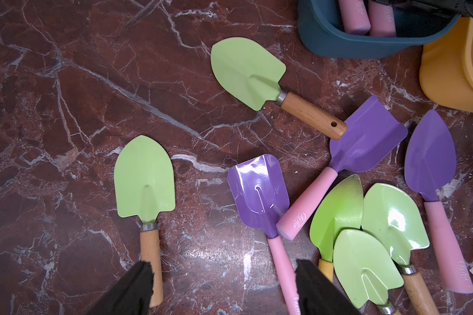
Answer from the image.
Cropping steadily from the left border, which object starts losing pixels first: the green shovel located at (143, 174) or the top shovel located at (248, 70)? the green shovel
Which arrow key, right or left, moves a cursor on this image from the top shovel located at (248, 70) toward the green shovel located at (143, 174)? left
